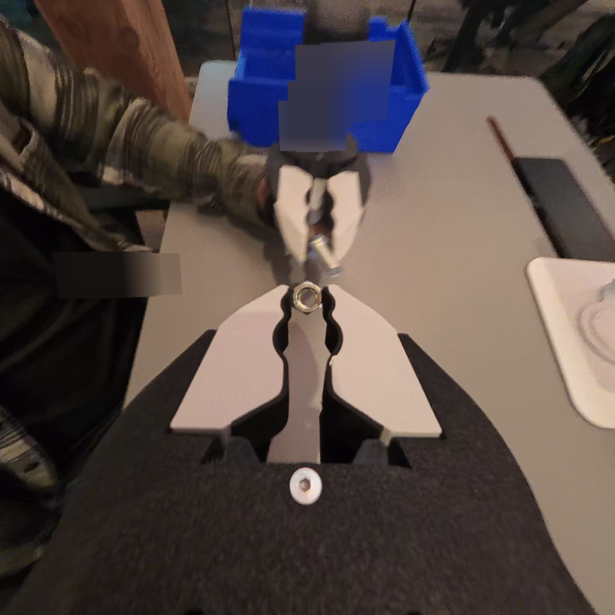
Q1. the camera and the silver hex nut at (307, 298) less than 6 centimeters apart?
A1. No

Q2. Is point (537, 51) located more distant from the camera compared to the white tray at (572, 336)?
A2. Yes

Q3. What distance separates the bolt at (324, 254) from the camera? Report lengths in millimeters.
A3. 184

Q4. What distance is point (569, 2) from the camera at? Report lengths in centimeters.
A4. 154.4

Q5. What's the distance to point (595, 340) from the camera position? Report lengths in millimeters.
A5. 327

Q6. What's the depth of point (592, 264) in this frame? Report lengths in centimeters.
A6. 38.2

